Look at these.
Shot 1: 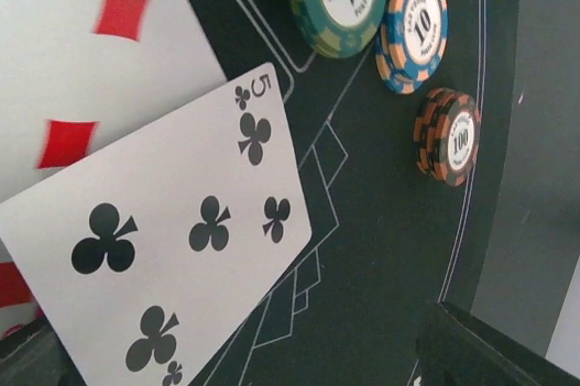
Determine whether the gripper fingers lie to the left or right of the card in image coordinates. right
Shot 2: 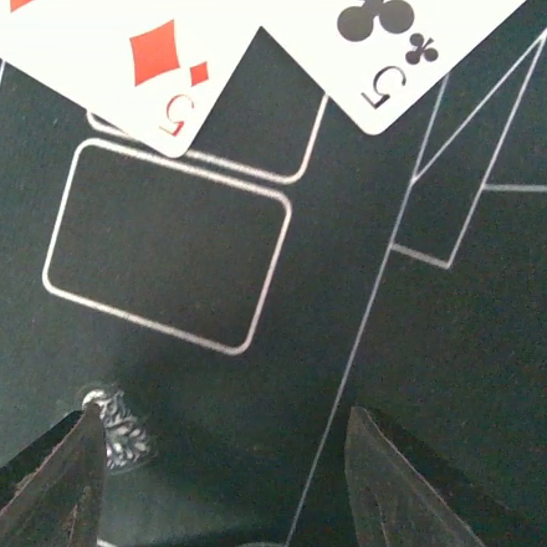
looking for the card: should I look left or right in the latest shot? right
